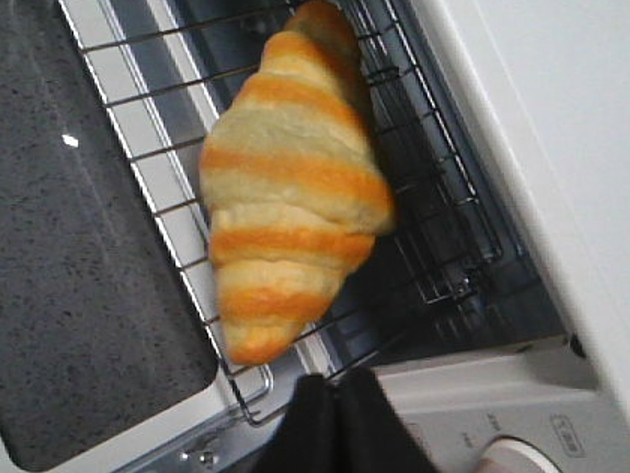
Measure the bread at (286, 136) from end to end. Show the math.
True span ≈ 12.0 cm
Endpoints: (270, 38), (316, 319)
Apparent span = √((316 − 270)² + (319 − 38)²) = 285 px
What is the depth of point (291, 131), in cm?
27.5
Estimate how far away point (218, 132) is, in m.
0.281
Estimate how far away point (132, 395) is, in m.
0.331
